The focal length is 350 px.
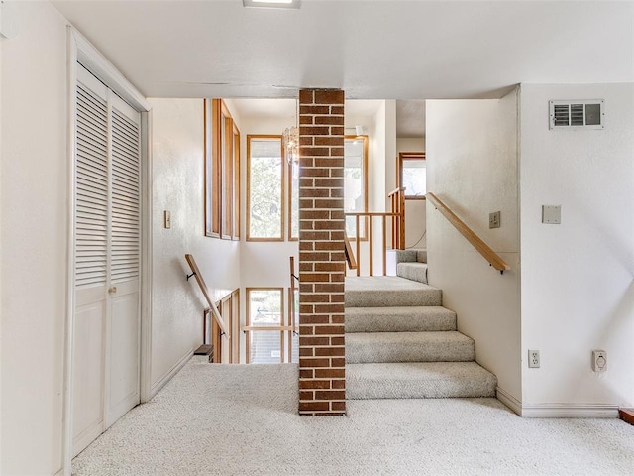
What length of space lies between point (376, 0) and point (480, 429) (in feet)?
7.73

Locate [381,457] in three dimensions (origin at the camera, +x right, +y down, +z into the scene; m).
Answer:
(0.34, 1.14, 1.83)

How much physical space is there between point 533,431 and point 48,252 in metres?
2.76

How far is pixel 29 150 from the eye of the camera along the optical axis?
1429 millimetres

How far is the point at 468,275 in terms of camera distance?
2.91 m

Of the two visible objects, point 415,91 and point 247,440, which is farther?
point 415,91

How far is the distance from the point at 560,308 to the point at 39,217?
2.93 metres

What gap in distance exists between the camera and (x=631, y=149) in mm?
2258

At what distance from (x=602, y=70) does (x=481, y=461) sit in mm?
2366

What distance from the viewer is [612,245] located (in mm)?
2271

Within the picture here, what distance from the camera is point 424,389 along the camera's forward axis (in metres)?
2.52

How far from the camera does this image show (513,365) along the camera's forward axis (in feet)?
7.71

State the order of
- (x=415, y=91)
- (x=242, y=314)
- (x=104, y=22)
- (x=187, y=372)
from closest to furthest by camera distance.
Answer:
(x=104, y=22)
(x=415, y=91)
(x=187, y=372)
(x=242, y=314)

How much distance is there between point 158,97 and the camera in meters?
2.51

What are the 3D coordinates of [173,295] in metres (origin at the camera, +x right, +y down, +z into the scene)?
(-1.23, 0.49, 3.02)

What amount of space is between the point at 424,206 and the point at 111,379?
5.57 metres

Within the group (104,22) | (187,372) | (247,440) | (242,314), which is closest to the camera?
(104,22)

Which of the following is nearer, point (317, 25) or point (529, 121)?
point (317, 25)

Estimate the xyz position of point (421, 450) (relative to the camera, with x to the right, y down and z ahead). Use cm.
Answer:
(56, 114, 189)

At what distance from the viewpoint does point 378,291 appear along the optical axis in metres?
3.41

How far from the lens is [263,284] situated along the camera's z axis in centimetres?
648

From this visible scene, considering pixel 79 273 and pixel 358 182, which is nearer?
pixel 79 273

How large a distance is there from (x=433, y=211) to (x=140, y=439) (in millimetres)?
3185
